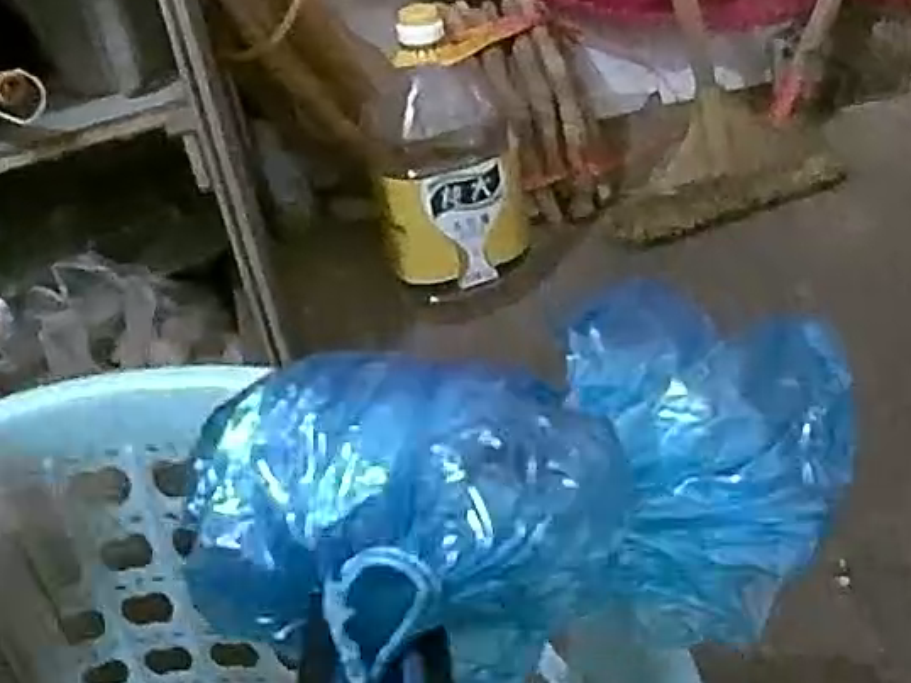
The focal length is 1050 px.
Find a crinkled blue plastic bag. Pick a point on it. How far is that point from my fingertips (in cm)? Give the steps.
Where the fingertips would meet: at (375, 638), depth ≈ 12.9 cm
Crinkled blue plastic bag: at (385, 487), depth ≈ 12.2 cm
Forward = object depth - fingertip depth = 12.2 - 12.9 = -0.7 cm
Right of the fingertips ≈ 0.1 cm
Down from the fingertips ≈ -2.0 cm
Straight-line distance = sqrt(forward^2 + right^2 + down^2) = sqrt((-0.7)^2 + 0.1^2 + (-2.0)^2) = 2.1 cm
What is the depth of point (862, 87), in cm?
134.8
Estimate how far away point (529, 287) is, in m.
1.142
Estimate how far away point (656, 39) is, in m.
1.264
